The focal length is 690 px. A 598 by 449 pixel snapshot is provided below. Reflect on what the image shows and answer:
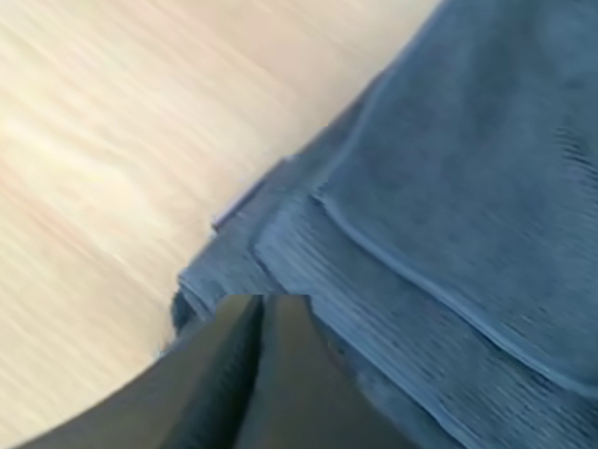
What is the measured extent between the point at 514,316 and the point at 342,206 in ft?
0.21

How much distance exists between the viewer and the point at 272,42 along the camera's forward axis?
240mm

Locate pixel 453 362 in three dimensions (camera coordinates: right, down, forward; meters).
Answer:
(0.047, 0.041, 0.209)

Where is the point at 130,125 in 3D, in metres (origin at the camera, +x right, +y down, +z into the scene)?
(-0.056, -0.034, 0.232)

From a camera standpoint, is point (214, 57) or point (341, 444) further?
point (214, 57)

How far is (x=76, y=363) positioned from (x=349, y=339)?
83 mm

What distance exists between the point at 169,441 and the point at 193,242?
0.15 metres

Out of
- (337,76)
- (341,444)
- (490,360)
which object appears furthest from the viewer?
(337,76)

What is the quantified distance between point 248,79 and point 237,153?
0.03 metres

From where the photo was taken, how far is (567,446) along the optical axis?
0.20 metres

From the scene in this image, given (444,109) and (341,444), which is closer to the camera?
(341,444)

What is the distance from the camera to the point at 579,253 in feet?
0.71

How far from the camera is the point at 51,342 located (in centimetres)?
21.7

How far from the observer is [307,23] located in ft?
0.79

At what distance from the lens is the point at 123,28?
239 mm

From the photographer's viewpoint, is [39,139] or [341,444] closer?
[341,444]

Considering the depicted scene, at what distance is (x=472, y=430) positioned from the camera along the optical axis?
0.20m

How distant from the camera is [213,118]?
9.17 inches

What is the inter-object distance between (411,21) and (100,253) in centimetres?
13.4

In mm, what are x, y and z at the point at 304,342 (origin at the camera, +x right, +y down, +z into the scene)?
(1, 18, 106)

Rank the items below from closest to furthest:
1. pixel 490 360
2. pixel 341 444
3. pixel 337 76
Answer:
1. pixel 341 444
2. pixel 490 360
3. pixel 337 76

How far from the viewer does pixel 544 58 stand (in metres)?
0.23
